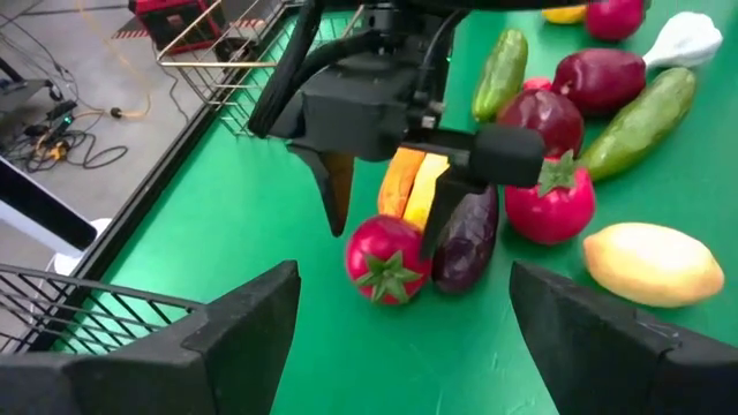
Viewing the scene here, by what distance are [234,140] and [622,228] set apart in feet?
1.46

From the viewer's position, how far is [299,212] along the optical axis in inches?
15.67

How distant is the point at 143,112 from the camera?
7.668ft

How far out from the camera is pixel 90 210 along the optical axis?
6.092ft

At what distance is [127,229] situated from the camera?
0.42 metres

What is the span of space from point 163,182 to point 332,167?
30.8cm

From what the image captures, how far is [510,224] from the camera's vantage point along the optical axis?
1.108ft

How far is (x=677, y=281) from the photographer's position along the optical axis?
0.769 ft

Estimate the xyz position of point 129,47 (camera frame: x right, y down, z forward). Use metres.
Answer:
(-1.962, -1.322, 2.990)

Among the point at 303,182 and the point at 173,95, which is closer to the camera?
the point at 303,182

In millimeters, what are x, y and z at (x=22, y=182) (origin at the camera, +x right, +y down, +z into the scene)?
(-1291, -105, 1365)

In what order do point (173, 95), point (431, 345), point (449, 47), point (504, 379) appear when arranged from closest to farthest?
point (449, 47), point (504, 379), point (431, 345), point (173, 95)

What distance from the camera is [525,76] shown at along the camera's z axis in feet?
1.50

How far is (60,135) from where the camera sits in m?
2.37

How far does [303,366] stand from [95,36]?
417.3cm

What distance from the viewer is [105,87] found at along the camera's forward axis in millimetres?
2663

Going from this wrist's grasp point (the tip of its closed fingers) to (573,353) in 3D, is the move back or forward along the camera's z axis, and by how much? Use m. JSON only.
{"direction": "back", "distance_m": 0.031}

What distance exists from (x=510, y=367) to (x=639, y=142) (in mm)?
226

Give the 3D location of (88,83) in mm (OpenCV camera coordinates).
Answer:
(-2120, -953, 2757)

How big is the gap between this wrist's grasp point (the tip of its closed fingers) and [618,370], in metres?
0.06

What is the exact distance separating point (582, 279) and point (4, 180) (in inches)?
70.45

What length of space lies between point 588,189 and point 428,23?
0.17 metres

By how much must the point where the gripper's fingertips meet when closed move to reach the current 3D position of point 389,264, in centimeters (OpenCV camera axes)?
(0.2, 1.9, 16.1)

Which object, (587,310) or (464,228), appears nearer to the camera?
(587,310)

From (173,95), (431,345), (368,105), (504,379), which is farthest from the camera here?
(173,95)

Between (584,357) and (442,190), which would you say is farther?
(442,190)

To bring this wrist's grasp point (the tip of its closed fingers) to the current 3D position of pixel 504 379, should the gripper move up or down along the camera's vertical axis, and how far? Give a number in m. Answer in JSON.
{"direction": "down", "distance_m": 0.101}
